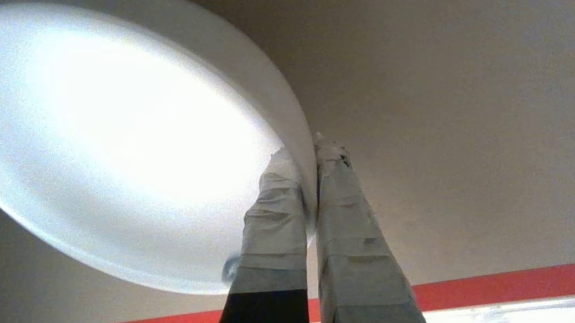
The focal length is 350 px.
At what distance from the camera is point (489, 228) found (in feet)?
0.426

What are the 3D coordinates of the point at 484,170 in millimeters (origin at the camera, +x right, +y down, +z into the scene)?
(74, 4, 134)

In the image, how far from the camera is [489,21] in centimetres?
14.2

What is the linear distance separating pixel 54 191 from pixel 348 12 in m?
0.155

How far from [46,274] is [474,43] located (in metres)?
0.268

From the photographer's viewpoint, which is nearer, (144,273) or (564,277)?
(564,277)

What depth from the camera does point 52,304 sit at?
211 millimetres

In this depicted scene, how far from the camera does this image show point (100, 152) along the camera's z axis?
0.156 metres

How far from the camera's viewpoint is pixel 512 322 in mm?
279

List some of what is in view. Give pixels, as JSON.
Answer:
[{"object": "dish", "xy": [107, 137]}]

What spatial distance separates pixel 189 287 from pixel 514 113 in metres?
0.146

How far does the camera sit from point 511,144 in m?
0.132

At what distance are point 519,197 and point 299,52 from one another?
0.114 metres

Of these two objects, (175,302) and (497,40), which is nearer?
(497,40)

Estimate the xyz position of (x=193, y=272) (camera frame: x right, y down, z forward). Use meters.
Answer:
(-0.040, 0.048, 0.149)

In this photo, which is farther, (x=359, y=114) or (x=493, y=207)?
(x=359, y=114)

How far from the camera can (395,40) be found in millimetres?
158

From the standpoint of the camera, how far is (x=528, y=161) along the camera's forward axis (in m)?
0.128
